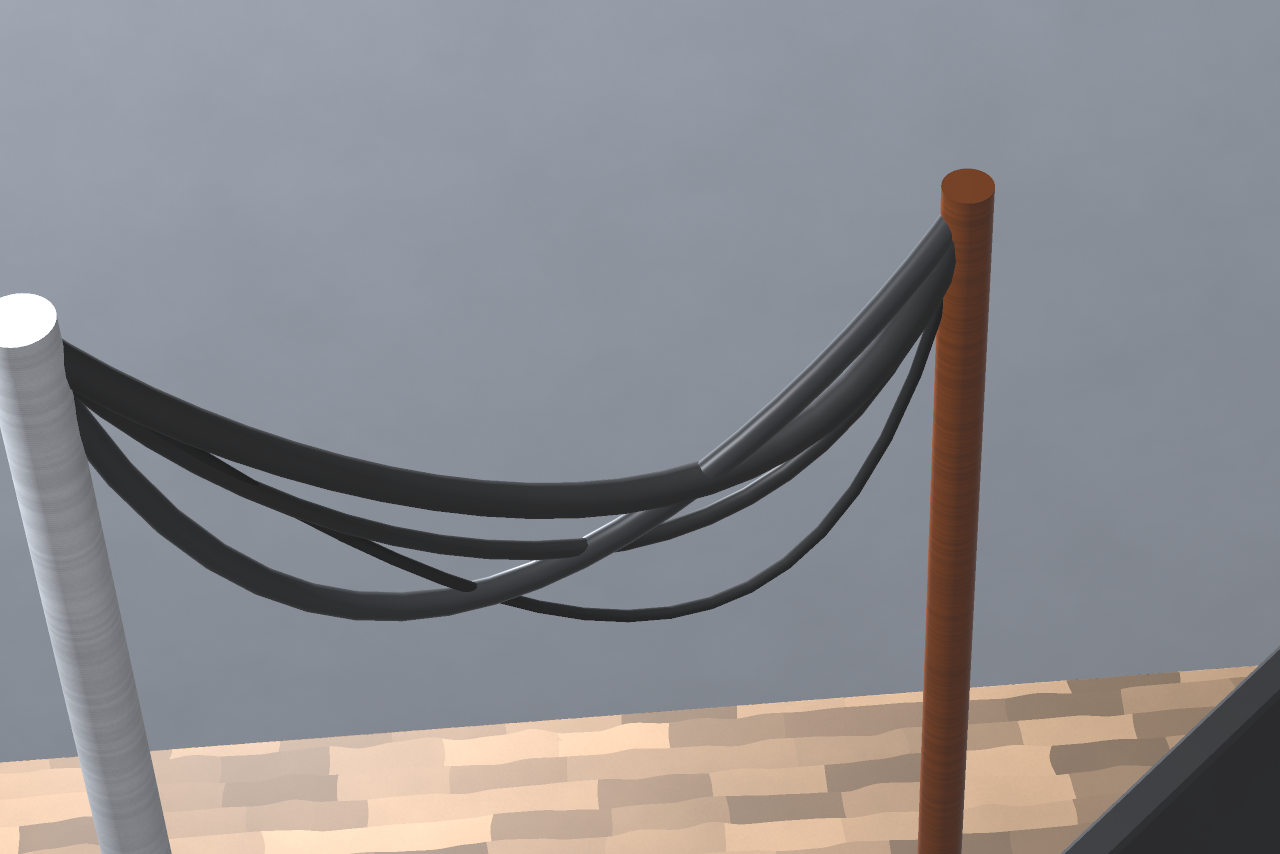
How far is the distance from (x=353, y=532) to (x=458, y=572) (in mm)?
833

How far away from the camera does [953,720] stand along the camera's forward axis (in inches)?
37.21

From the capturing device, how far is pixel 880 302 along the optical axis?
830mm

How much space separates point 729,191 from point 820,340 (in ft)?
0.335

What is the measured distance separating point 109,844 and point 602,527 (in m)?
0.148

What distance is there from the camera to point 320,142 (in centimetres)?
145.4

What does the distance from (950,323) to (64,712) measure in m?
0.950

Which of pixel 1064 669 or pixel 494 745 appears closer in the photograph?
pixel 494 745

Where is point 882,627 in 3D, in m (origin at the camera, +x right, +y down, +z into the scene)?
(0.121, 0.100, 1.699)

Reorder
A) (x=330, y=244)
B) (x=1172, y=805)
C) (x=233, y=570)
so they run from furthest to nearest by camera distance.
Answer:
(x=330, y=244) → (x=233, y=570) → (x=1172, y=805)

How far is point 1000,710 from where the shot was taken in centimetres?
124.2

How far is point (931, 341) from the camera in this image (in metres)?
0.845

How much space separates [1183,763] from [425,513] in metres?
0.993

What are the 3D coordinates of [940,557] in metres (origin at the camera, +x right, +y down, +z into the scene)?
(0.079, 0.034, 0.900)

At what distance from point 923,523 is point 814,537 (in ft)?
2.538

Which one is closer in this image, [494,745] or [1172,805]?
[1172,805]

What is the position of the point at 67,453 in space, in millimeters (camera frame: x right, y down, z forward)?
(-128, 6, 761)

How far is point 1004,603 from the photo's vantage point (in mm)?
1693

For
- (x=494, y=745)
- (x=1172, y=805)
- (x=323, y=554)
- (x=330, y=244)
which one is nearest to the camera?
(x=1172, y=805)

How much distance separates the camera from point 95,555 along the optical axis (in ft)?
2.579

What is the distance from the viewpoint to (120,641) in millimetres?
810

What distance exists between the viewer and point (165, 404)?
76.8 centimetres

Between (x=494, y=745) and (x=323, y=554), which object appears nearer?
(x=494, y=745)
